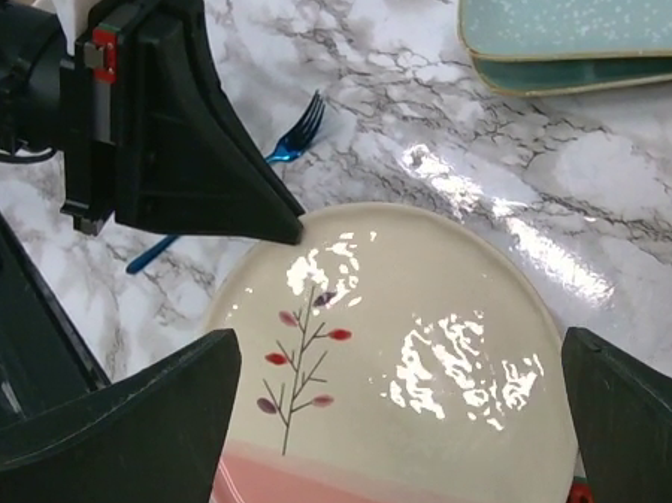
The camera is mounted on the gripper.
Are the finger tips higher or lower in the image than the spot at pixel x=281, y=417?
The finger tips are higher in the image.
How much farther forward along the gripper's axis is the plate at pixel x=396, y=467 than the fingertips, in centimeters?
3.3 centimetres in the pointing direction.
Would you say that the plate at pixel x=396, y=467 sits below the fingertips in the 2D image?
Yes.
